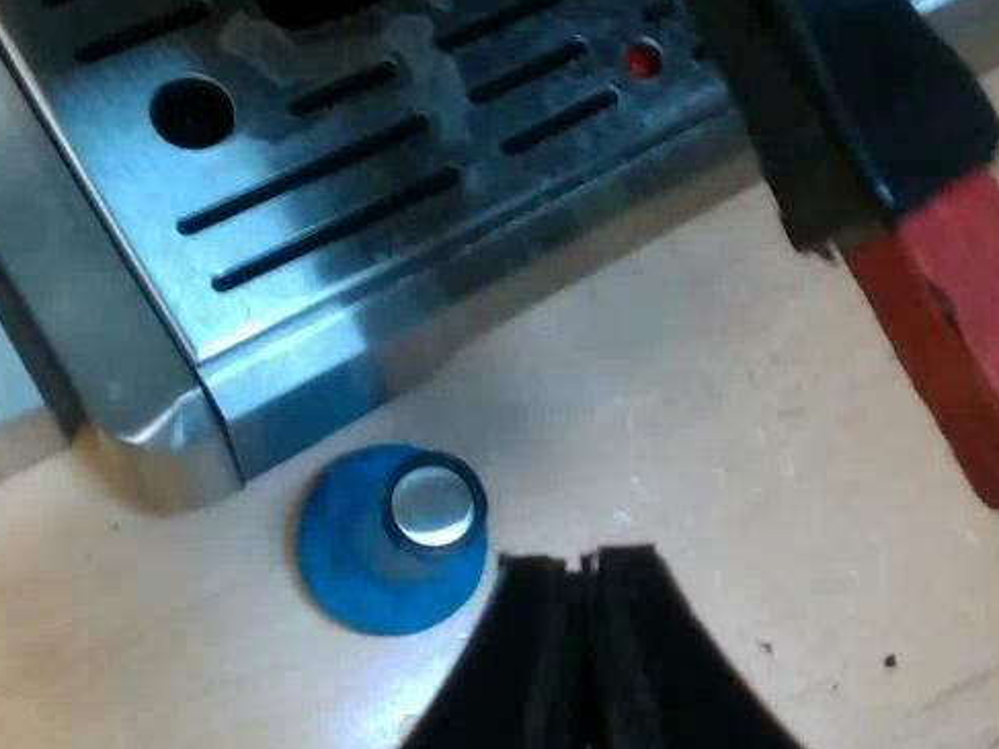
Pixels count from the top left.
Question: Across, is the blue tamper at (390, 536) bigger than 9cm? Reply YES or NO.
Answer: NO

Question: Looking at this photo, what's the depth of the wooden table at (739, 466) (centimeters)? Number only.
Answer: 36.9

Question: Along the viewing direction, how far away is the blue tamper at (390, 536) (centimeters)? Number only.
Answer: 26.8

